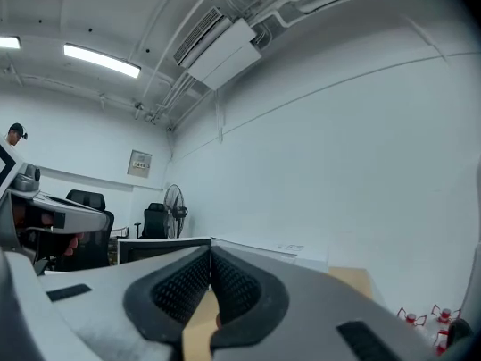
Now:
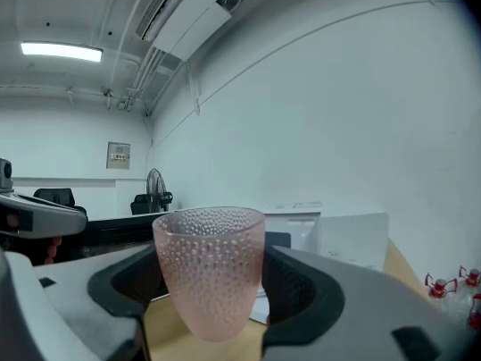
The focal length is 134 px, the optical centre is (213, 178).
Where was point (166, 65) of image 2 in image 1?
[195, 89]
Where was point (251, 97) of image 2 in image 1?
[270, 139]
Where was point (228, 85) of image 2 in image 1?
[251, 122]
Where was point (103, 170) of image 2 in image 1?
[123, 175]
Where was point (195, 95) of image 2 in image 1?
[220, 123]
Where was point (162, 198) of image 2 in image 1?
[178, 212]
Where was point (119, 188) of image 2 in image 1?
[136, 193]
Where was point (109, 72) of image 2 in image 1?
[142, 88]
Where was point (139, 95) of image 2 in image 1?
[167, 111]
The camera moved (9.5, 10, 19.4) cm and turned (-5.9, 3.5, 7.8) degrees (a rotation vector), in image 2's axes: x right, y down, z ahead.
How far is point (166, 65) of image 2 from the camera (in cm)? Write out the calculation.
Same point in image 1: (195, 89)
Lens distortion: too large to triangulate
Depth by eye ≈ 175.0 cm
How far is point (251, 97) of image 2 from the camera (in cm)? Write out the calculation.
Same point in image 1: (270, 139)
Lens distortion: too large to triangulate
Depth by eye ≈ 99.1 cm
